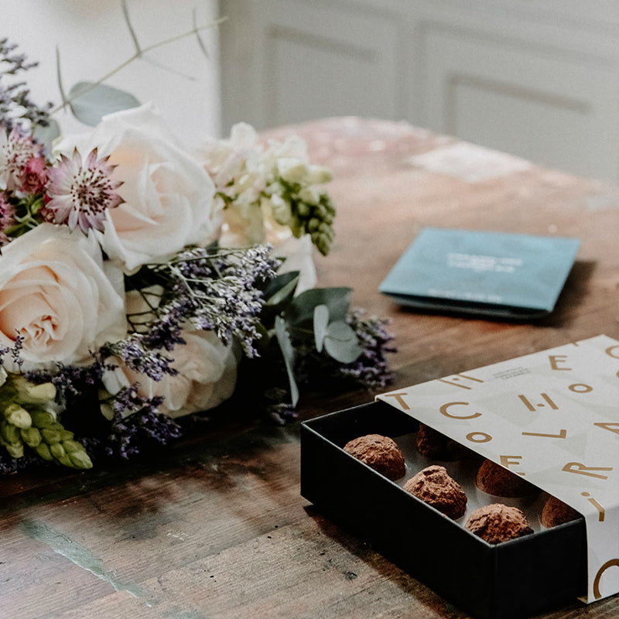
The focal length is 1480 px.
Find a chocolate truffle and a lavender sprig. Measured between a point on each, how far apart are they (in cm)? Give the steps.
Chocolate truffle: pixel (498, 523), depth ≈ 60.2 cm
Lavender sprig: pixel (205, 296), depth ≈ 70.9 cm
Difference across the image ≈ 15.7 cm
Depth difference = 70.9 − 60.2 = 10.7 cm
Straight-line distance = √(difference across the image² + depth difference²) = √(15.7² + 10.7²) = 19.0 cm
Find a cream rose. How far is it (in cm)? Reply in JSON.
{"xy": [151, 189], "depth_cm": 71.0}
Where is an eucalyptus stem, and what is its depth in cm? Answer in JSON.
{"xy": [130, 60], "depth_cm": 77.2}
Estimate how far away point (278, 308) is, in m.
0.762
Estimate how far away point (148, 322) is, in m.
0.717
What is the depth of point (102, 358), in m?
0.700
